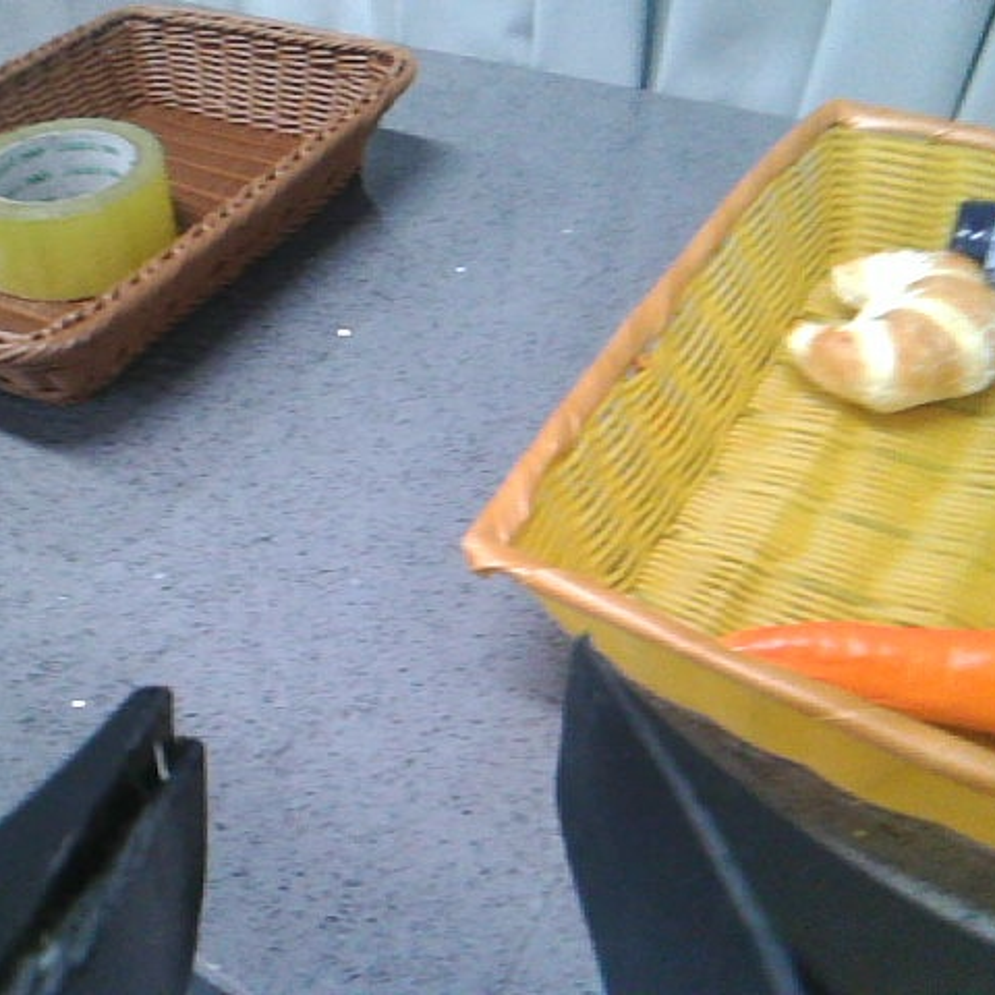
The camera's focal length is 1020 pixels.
Q1. Which way across the photo must the yellow basket at x=695, y=498 be dragged so that it reaches the orange toy carrot at x=944, y=674? Choose right or left.
(a) left
(b) right
A1. b

Q2. can you tell me if the orange toy carrot at x=944, y=674 is down or up from the yellow basket at x=695, y=498 in the picture?
(a) down
(b) up
A2. a

Q3. If the gripper were moved 9 cm forward, would its fingertips stop short of the orange toy carrot at x=944, y=674?
(a) No
(b) Yes
A3. b

